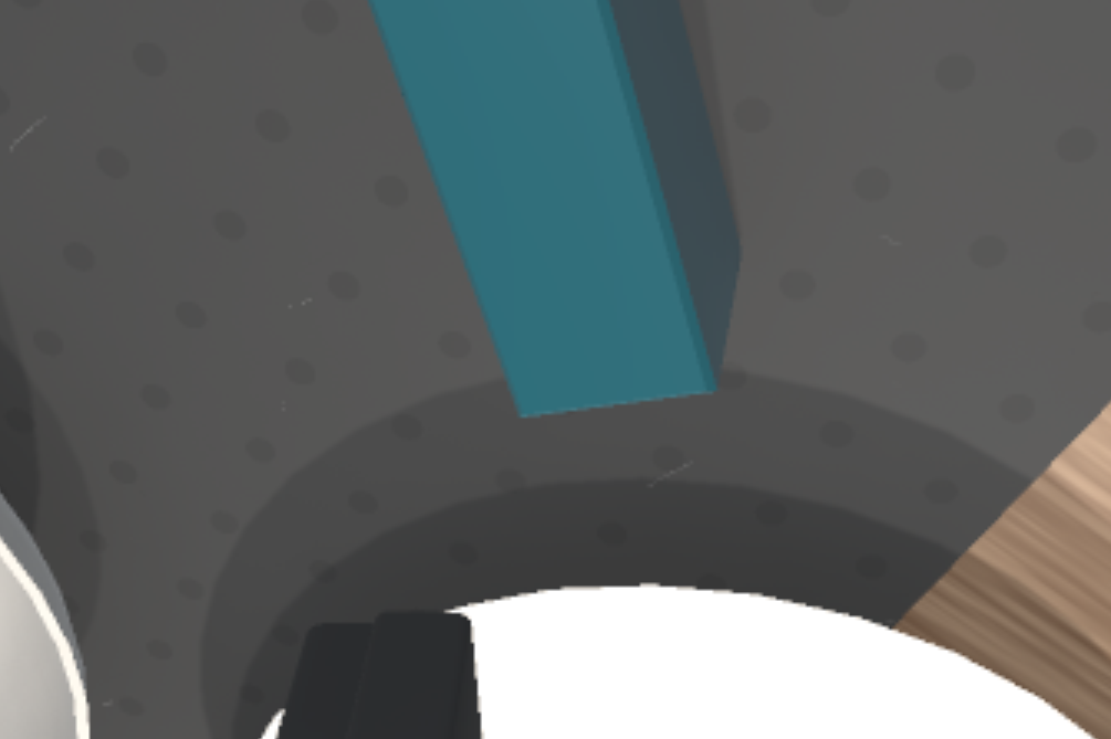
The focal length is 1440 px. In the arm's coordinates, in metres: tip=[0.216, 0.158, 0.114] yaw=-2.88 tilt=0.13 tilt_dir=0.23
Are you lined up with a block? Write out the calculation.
Block: at (538, 48)
Where the gripper would land: (899, 66)
Offset right in the picture: about -0.055 m
Offset up in the picture: about 0.020 m
Picture right, in the arm's axes = (cos(yaw), sin(yaw)) = (cos(-2.88), sin(-2.88)) = (-0.966, -0.259)
Picture up, in the arm's axes = (-sin(yaw), cos(yaw)) = (0.259, -0.966)
Move = offset right * picture right + offset up * picture up = -0.055 * (-0.966, -0.259) + 0.020 * (0.259, -0.966) = (0.058, -0.005) m
New position = tip + move = (0.216, 0.158) + (0.058, -0.005) = (0.274, 0.153) m
Length of the move = sqrt(0.058^2 + (-0.005)^2) = 0.058 m
Lined up (within 0.02 m)? 0.058 >= 0.02, so no
